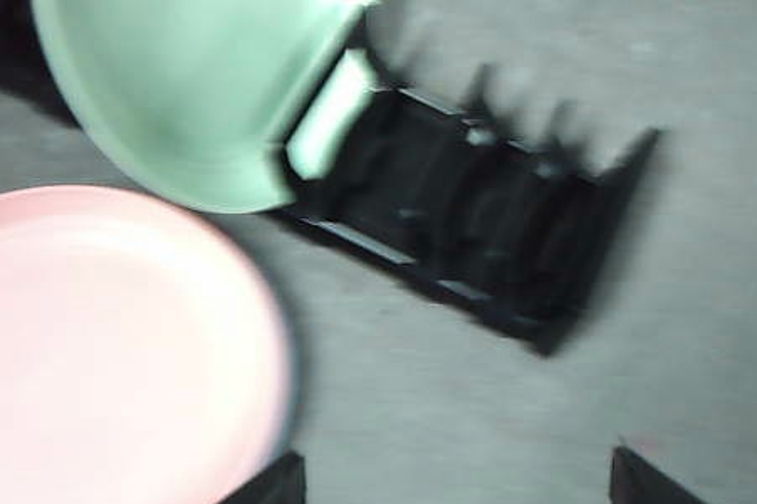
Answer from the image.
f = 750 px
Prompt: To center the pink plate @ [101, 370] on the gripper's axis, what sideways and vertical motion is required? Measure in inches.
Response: To center the pink plate @ [101, 370] on the tool axis, the gripper moves 7.2 inches left and 4.2 inches down.

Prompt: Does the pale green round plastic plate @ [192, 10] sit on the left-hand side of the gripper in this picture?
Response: Yep

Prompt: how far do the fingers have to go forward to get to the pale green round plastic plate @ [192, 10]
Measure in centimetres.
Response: About 30.3 centimetres.

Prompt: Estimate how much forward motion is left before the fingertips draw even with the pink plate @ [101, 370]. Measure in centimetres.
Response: Around 24.5 centimetres to go.

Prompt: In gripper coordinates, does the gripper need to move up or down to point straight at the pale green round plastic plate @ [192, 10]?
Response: In the tool frame, pointing straight at the pale green round plastic plate @ [192, 10] requires the gripper to move up.

